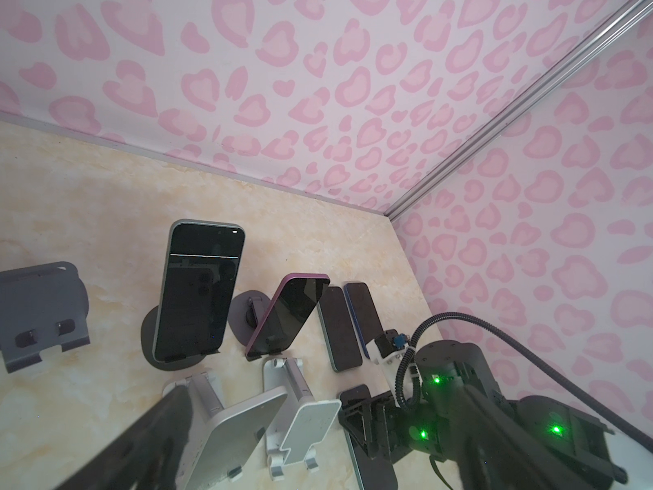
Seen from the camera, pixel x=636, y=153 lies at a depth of five hundred forty-five millimetres.
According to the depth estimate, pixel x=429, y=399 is three hundred seventeen millimetres from the camera.
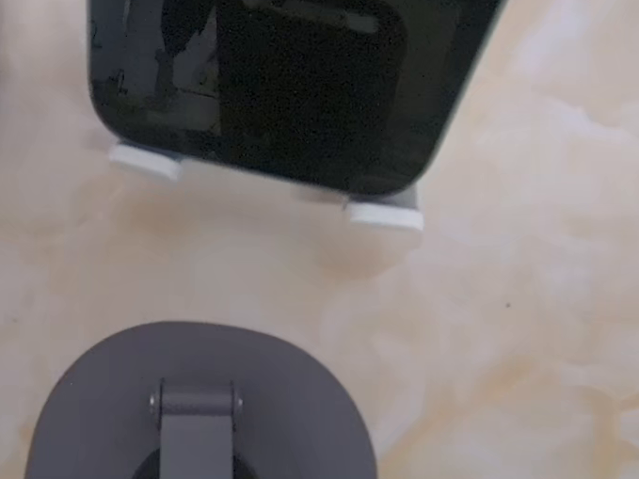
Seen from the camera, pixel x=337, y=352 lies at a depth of one hundred fifty-two millimetres.
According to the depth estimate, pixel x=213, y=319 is one hundred forty-nine millimetres from the camera.
